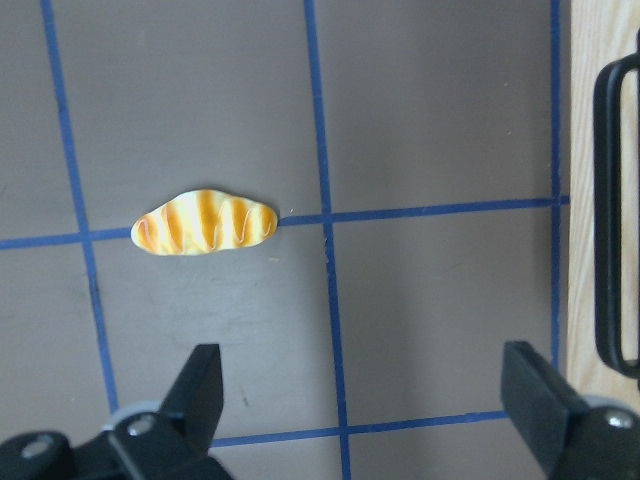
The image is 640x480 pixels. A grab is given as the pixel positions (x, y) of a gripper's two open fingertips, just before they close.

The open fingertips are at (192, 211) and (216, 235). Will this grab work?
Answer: No

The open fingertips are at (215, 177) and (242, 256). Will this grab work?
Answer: Yes

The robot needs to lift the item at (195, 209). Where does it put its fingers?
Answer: [[206, 178], [209, 261]]

